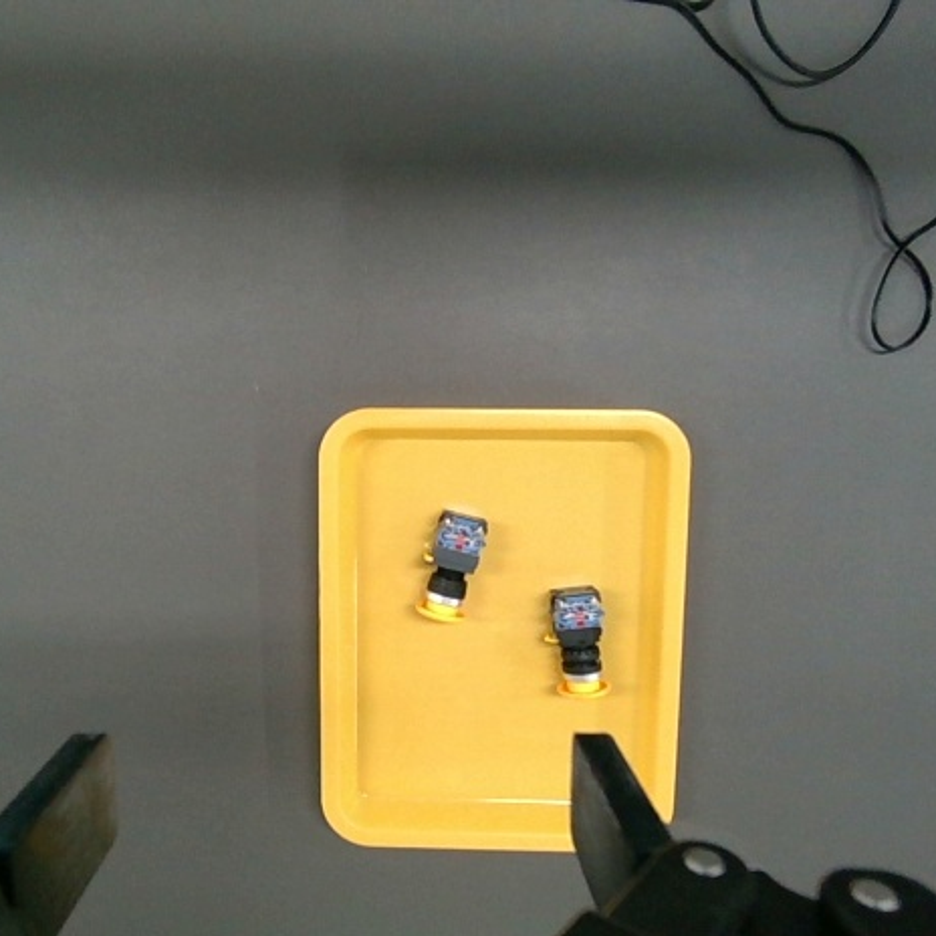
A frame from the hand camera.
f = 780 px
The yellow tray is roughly 0.264 m across.
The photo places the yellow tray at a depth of 0.614 m.
